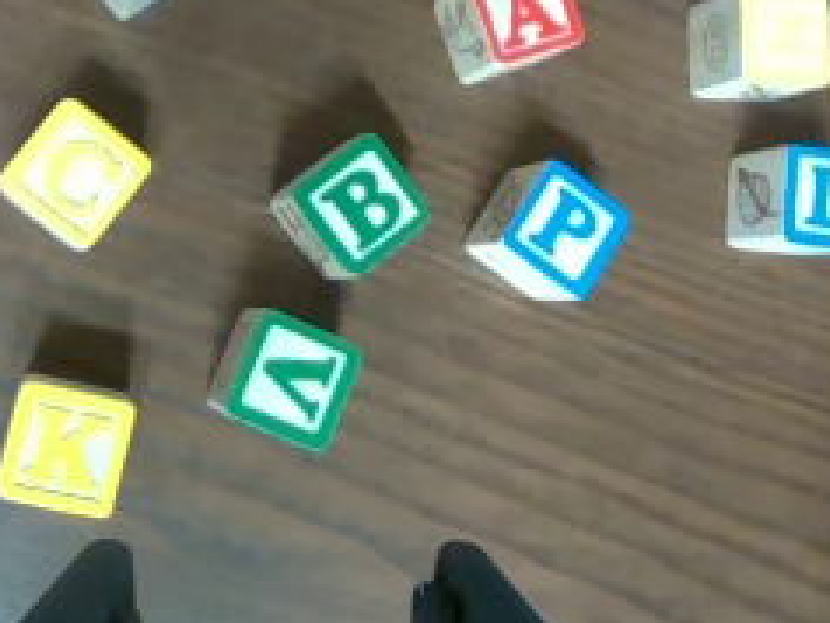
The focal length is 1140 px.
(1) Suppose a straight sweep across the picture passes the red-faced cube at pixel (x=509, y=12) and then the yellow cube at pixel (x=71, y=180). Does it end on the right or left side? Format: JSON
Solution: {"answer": "left"}
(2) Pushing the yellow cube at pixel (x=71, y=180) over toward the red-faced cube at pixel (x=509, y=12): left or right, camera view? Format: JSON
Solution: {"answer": "right"}
